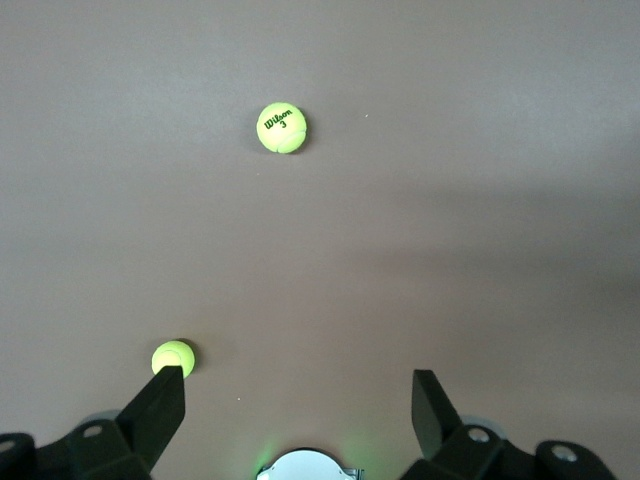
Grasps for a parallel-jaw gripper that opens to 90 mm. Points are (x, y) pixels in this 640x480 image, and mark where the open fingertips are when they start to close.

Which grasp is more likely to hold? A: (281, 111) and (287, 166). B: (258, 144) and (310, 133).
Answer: B

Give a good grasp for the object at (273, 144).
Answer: [[275, 158], [290, 96]]

